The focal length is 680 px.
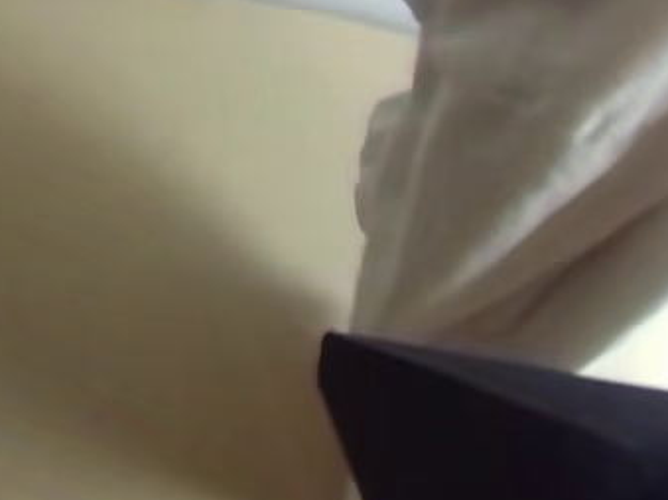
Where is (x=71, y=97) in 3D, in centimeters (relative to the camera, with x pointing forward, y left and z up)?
(42.7, 17.5, 10.4)

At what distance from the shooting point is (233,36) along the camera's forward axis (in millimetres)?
555

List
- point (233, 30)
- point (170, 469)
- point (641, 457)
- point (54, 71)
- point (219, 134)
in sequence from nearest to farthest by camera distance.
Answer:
point (641, 457), point (170, 469), point (54, 71), point (219, 134), point (233, 30)

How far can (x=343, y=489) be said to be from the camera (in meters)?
0.390

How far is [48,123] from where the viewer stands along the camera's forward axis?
405 millimetres

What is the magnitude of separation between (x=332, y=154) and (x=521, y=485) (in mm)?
477

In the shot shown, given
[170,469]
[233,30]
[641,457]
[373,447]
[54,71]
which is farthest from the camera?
[233,30]

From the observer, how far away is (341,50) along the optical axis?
2.062 feet

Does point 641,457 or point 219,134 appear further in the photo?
point 219,134

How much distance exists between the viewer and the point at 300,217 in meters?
0.482

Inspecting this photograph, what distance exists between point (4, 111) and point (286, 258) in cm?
21.0

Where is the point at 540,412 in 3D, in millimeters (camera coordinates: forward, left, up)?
(69, -23, -17)

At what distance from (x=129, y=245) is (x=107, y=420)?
0.366 ft

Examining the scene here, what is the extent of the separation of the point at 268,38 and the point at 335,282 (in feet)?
0.800

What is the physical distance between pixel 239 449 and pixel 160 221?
0.150 meters

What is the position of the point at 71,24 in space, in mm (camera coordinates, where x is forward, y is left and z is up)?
(463, 192, 170)

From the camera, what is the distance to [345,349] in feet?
0.362

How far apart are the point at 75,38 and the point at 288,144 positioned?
0.181 metres

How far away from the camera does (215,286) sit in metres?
0.412

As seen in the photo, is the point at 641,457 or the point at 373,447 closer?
the point at 641,457

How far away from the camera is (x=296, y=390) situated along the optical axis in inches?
16.00

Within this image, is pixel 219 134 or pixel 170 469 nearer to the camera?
pixel 170 469

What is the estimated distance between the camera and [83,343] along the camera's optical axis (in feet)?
1.134
